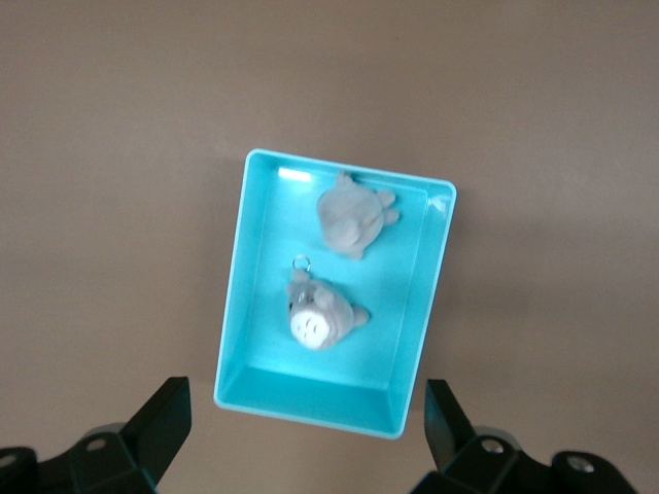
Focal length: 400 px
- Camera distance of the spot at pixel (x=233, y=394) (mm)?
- 522 millimeters
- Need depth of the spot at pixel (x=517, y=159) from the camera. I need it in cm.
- 54.0 centimeters
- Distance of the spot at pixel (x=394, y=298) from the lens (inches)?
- 22.7 inches
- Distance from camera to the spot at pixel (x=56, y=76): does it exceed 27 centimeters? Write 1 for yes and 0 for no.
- 1
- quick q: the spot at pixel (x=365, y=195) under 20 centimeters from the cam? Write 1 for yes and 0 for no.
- 0
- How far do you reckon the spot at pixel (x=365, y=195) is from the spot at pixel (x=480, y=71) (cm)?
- 23.1 centimeters
